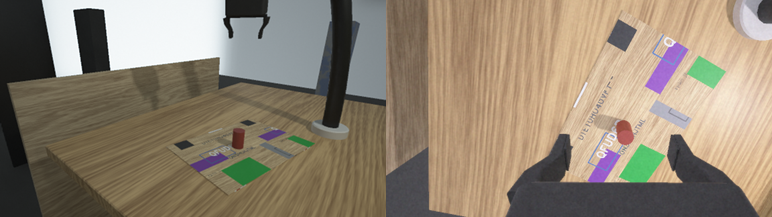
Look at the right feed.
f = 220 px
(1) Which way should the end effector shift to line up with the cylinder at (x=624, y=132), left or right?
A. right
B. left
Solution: A.
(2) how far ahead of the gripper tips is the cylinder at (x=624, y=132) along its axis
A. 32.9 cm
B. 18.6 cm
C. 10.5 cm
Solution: B.
